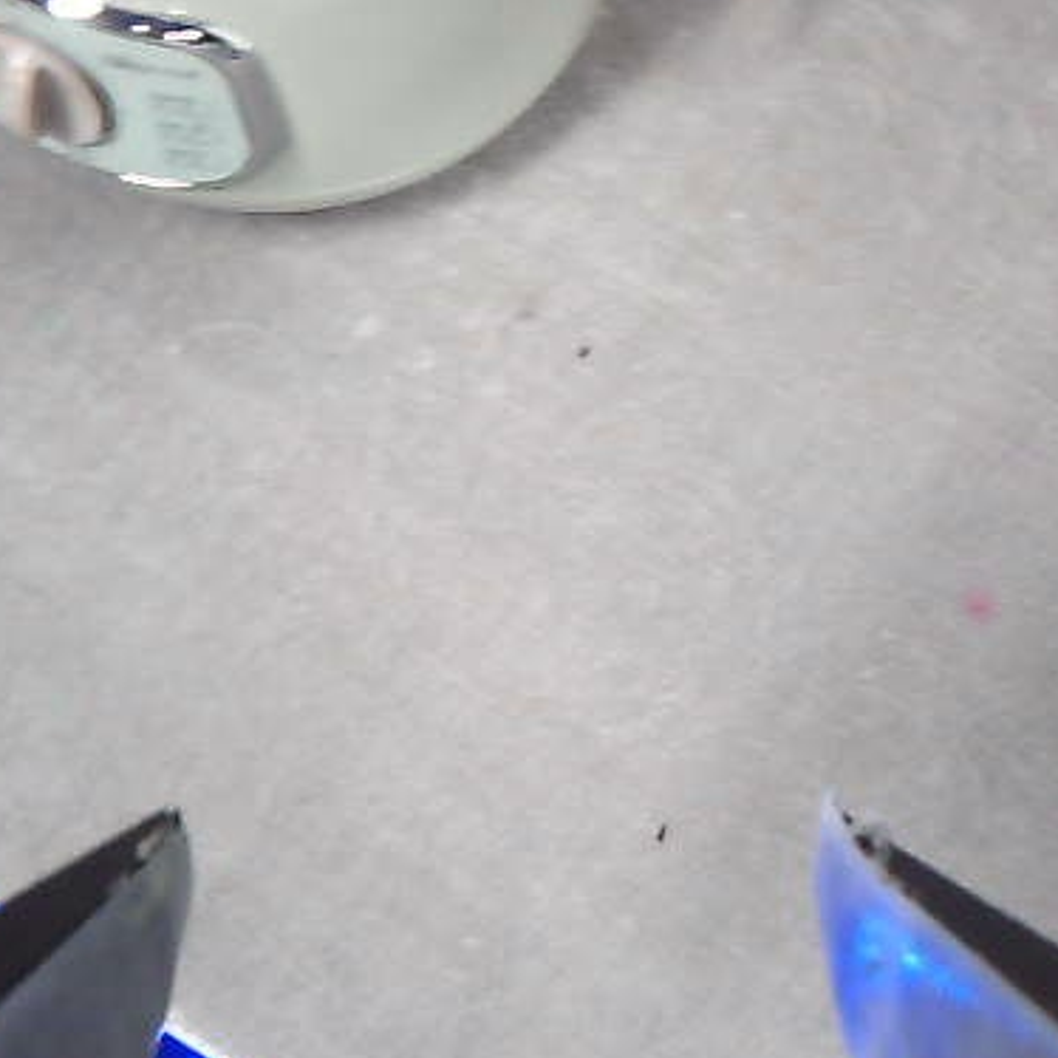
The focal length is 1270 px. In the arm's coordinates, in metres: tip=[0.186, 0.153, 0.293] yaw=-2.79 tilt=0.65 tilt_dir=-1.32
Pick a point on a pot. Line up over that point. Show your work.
Pot: at (233, 66)
Going straight down, the gripper lands at: (449, 936)
Gap right in the picture ≈ -0.067 m
Gap up in the picture ≈ 0.221 m
Picture right, in the arm's axes = (cos(yaw), sin(yaw)) = (cos(-2.79), sin(-2.79)) = (-0.939, -0.344)
Picture up, in the arm's axes = (-sin(yaw), cos(yaw)) = (0.344, -0.939)
Move = gap right × picture right + gap up × picture up = -0.067 × (-0.939, -0.344) + 0.221 × (0.344, -0.939) = (0.139, -0.184) m
New position = tip + move = (0.186, 0.153) + (0.139, -0.184) = (0.325, -0.031) m
Length of the move = √(0.139² + (-0.184)²) = 0.231 m
Lined up before moving (within 0.02 m)? 0.231 ≥ 0.02, so no
